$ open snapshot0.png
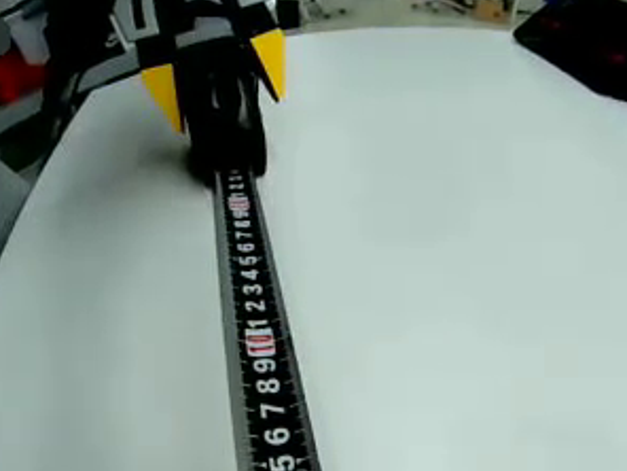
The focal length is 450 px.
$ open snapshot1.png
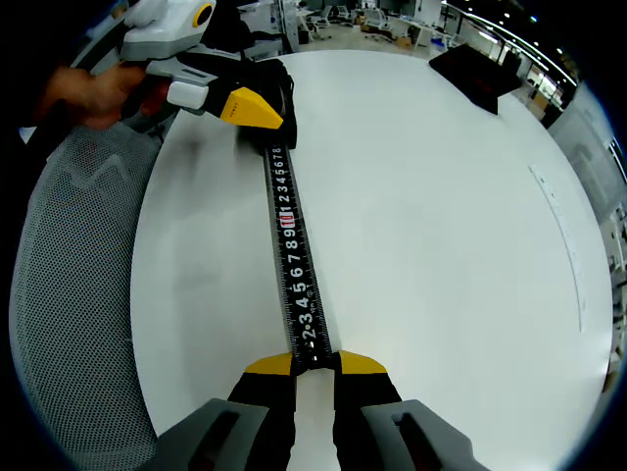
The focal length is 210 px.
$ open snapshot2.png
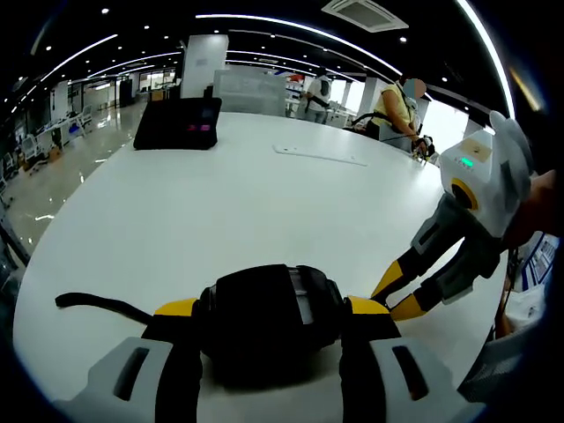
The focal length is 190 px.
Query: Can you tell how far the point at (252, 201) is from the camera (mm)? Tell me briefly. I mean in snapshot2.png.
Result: Approximately 284 millimeters.
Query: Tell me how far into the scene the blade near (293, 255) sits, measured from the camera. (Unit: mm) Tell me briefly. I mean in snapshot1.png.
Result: Maybe 129 millimeters.
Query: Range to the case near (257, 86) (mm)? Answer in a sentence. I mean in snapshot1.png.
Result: The camera is 138 millimeters from the case near (257, 86).
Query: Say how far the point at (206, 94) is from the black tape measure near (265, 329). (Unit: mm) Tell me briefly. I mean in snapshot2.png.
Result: 5070 millimeters
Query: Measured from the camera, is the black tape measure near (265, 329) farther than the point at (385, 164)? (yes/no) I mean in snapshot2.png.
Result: No.
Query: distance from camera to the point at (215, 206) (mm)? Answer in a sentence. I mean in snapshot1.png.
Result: I'd say 172 millimeters.
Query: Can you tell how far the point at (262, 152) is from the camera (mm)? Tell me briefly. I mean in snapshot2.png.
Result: Maybe 462 millimeters.
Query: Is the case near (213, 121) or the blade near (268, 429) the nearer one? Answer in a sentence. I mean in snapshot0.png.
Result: The blade is closer.
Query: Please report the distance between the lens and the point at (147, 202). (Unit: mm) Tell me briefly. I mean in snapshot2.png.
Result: Roughly 238 millimeters from the viewpoint.
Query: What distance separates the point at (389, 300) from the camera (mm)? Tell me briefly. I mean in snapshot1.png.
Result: Approximately 136 millimeters.
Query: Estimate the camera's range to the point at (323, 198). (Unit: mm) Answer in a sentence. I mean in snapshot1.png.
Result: It's roughly 166 millimeters from the lens.
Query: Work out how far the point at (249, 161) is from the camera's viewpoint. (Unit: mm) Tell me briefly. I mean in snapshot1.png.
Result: Looks like 189 millimeters.
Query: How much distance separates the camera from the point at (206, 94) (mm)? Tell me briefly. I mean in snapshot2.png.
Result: Roughly 3728 millimeters.
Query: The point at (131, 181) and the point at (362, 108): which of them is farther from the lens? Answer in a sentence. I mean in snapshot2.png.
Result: That's the point at (362, 108).
